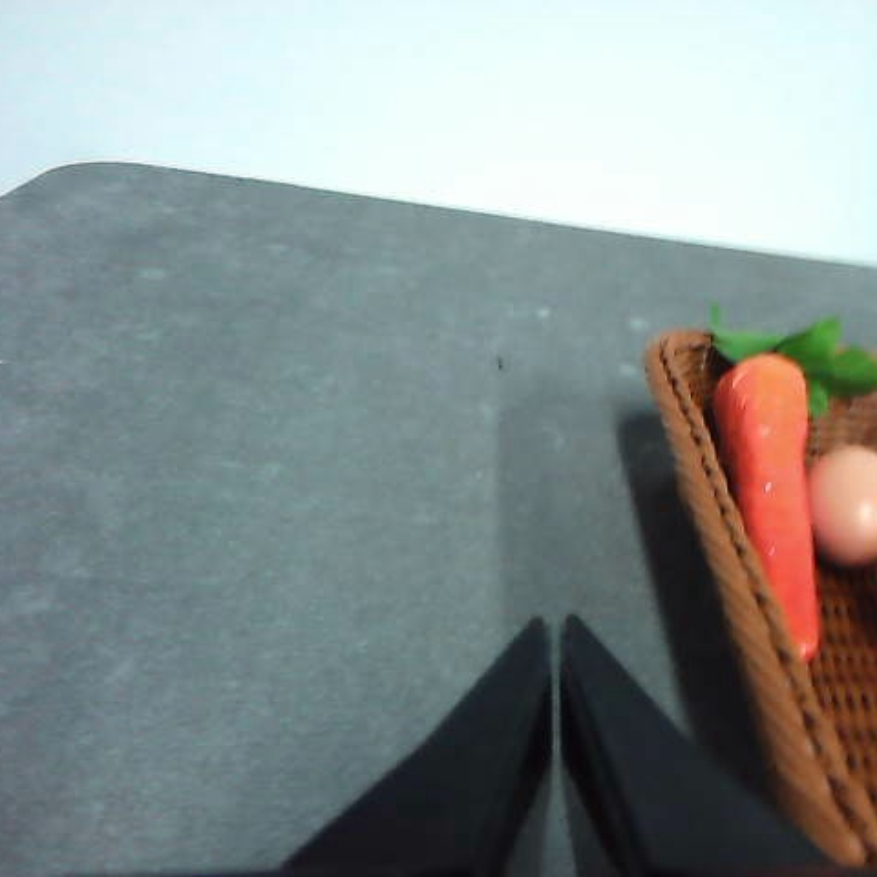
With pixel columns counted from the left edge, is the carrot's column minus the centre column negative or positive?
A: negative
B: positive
B
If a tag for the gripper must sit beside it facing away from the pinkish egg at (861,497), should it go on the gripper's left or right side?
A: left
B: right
A
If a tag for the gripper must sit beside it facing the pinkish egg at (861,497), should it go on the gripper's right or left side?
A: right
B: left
A
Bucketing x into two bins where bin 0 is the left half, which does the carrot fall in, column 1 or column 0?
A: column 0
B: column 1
B
